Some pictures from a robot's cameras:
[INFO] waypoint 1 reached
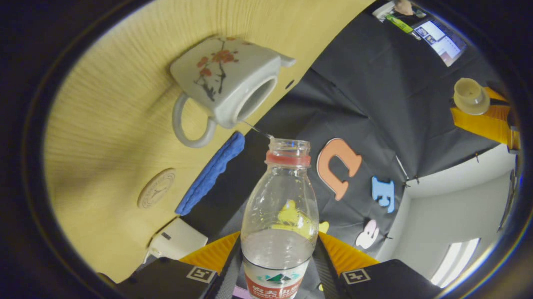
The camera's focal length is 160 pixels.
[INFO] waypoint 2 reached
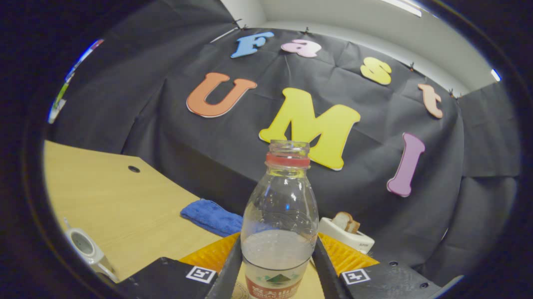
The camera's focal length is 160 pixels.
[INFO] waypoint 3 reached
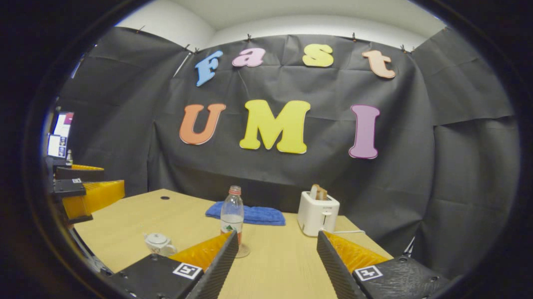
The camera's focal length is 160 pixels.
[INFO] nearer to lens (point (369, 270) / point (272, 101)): Point (369, 270)
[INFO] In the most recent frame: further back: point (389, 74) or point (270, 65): Point (270, 65)
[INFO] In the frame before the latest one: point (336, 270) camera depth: 6.1 cm
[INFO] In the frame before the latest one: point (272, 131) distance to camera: 64.6 cm
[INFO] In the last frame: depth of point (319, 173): 72.1 cm
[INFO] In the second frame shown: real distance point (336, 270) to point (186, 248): 31.4 cm
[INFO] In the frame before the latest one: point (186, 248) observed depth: 23.9 cm
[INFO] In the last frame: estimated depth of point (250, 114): 86.8 cm
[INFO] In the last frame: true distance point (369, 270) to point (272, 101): 88.1 cm
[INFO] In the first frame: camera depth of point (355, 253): 7.5 cm
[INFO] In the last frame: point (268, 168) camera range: 79.8 cm
